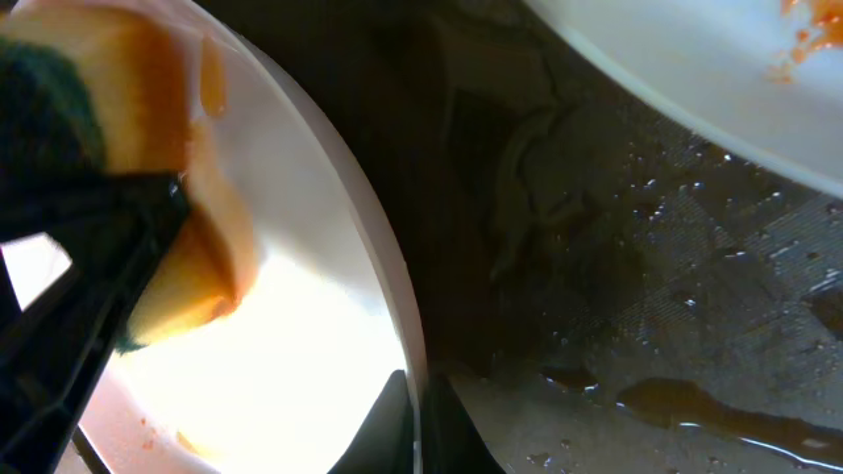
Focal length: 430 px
**Question:** If the image is split into two equal columns numbered 0 and 1 from the left, which holds the top plate at (x=689, y=53), column 1 or column 0?
**Answer:** Column 1

**Question:** Which gripper side, left or right, should face away from the brownish puddle at (x=668, y=402) for a sideways push, as the camera sees it?
**Answer:** Left

